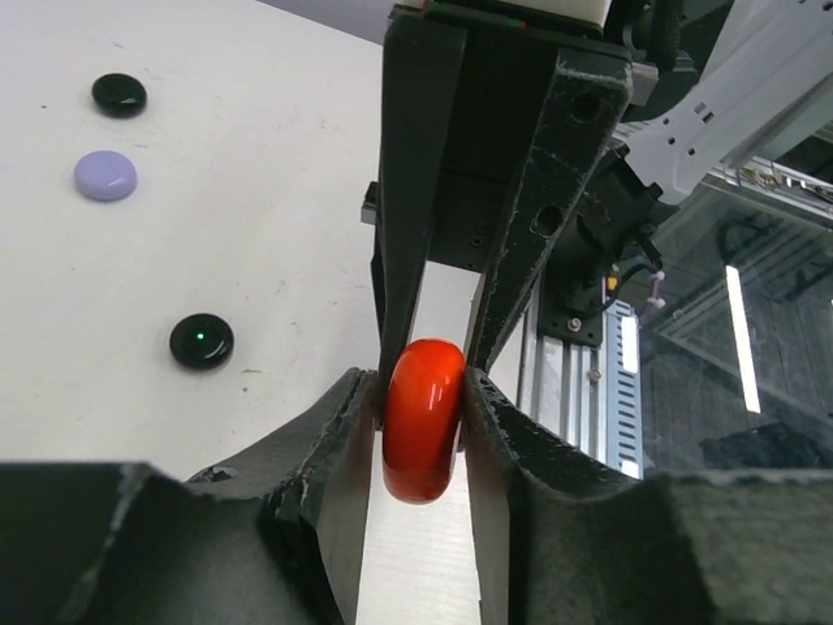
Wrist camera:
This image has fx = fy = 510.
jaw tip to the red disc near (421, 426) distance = 21 millimetres
